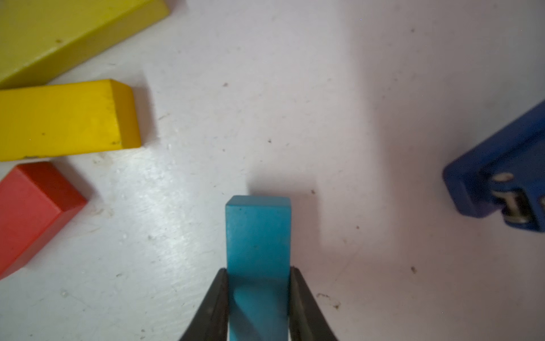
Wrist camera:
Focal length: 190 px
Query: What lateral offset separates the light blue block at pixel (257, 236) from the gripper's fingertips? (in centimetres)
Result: Left: 0.4 cm
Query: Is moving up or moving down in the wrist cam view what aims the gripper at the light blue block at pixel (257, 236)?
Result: Up
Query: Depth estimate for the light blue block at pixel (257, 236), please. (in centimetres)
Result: 8.6 cm
